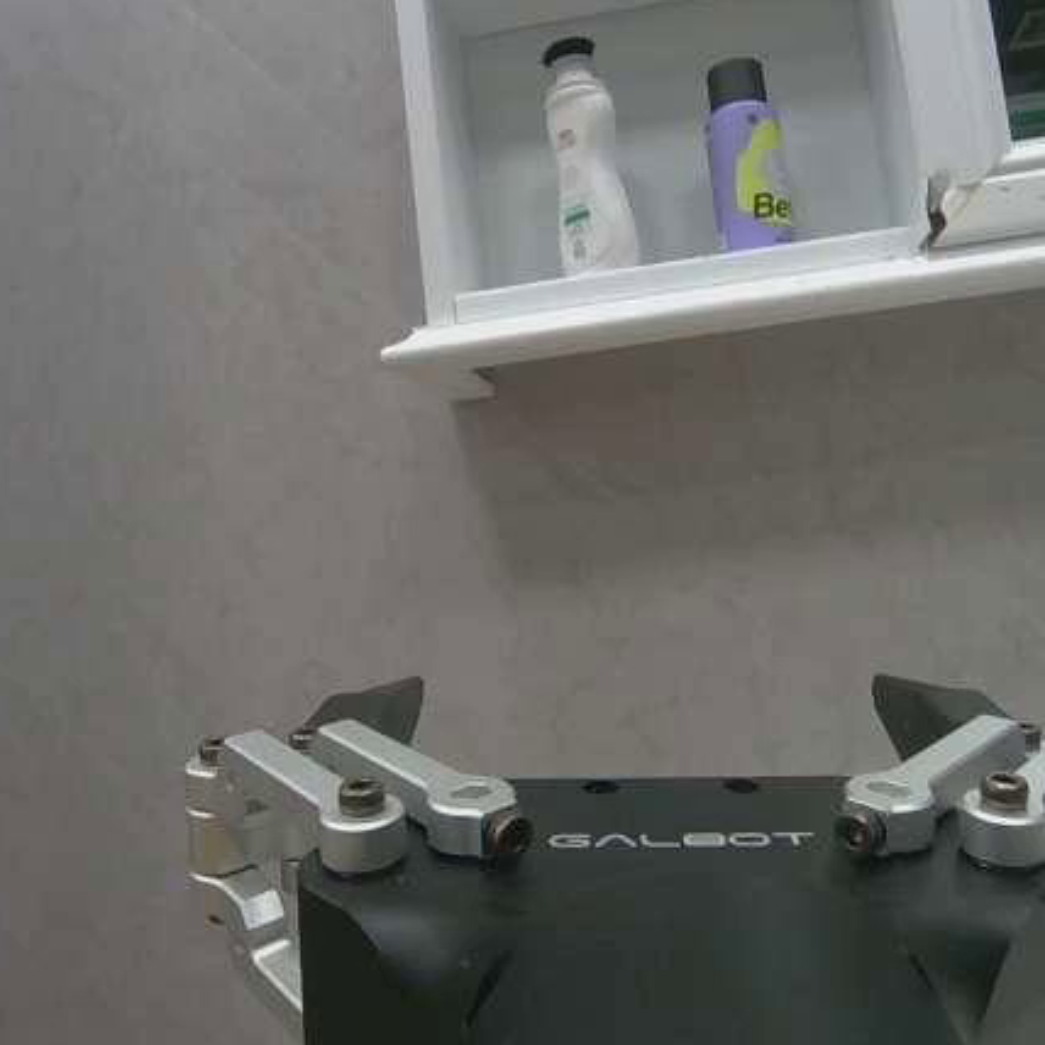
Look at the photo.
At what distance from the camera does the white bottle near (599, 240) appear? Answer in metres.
The scene depth at the white bottle near (599, 240) is 0.536 m.

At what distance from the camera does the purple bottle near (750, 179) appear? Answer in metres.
The scene depth at the purple bottle near (750, 179) is 0.532 m.

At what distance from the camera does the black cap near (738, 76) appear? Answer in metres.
The scene depth at the black cap near (738, 76) is 0.538 m.

